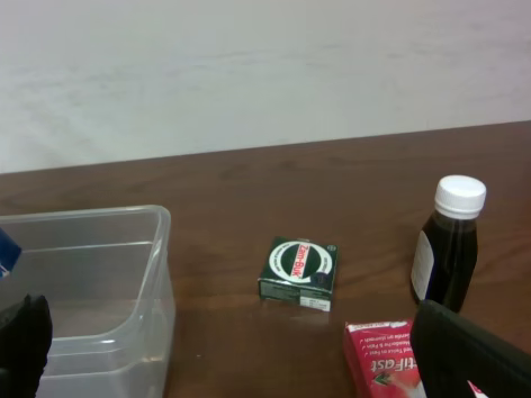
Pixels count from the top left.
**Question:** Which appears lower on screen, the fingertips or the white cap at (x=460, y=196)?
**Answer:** the fingertips

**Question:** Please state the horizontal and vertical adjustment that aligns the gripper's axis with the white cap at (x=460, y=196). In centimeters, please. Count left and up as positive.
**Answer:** (-15.6, -3.3)

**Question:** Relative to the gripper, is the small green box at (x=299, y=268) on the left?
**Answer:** nope

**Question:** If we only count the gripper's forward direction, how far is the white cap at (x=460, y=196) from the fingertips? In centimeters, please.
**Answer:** 15.4

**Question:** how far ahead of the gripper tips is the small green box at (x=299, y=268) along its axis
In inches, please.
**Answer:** 7.6

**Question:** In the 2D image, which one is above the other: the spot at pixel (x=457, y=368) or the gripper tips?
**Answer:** the gripper tips

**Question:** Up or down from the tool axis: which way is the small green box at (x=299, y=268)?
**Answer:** down

